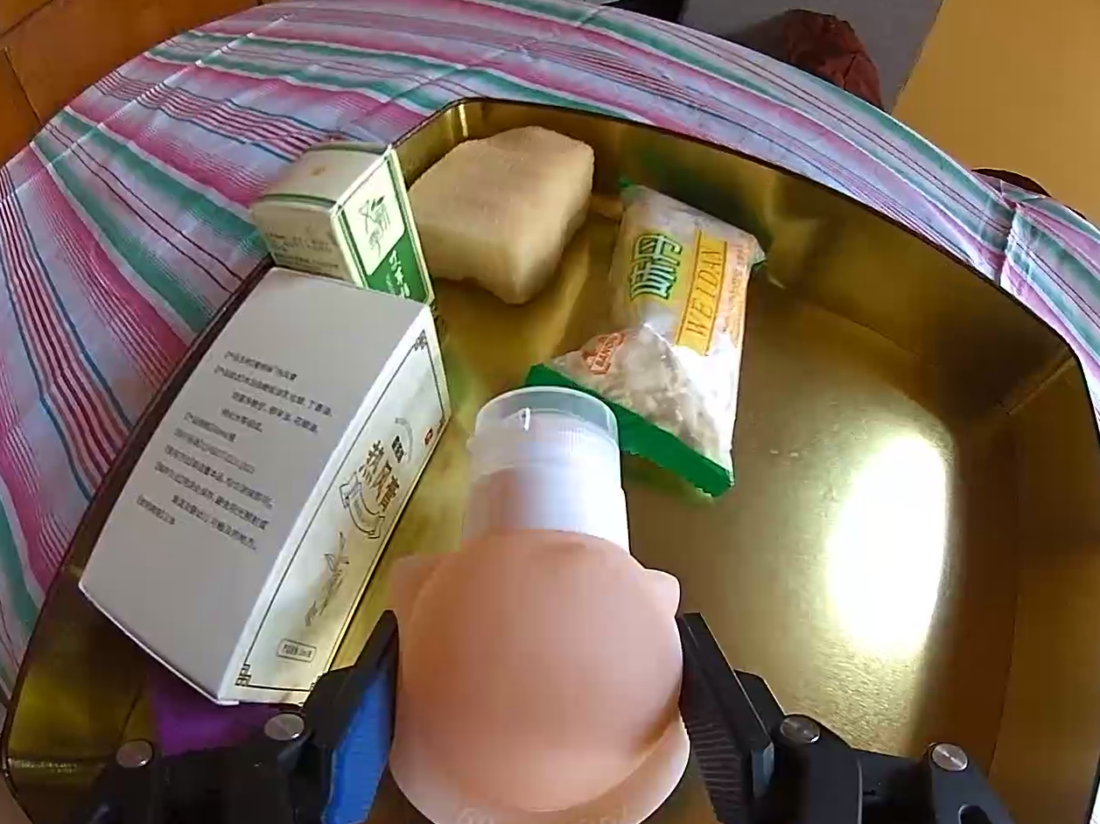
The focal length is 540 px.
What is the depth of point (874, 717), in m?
0.131
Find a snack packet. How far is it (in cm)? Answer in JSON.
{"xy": [676, 332], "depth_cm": 13.8}
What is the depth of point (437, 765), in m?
0.090
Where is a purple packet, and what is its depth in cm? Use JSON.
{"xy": [195, 722], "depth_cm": 9.5}
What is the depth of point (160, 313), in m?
0.190
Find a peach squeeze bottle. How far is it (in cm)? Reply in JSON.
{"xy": [545, 569], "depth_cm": 9.6}
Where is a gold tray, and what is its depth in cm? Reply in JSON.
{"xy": [851, 569], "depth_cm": 15.1}
